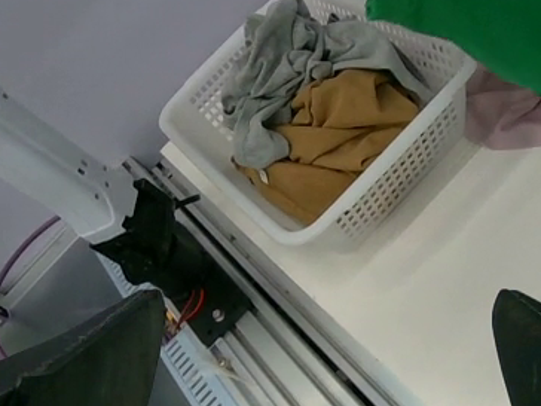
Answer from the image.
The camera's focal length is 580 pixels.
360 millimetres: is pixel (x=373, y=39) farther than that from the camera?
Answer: yes
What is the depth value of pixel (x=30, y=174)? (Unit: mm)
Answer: 518
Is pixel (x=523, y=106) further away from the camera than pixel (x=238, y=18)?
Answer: no
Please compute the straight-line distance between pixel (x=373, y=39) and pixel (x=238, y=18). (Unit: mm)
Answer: 399
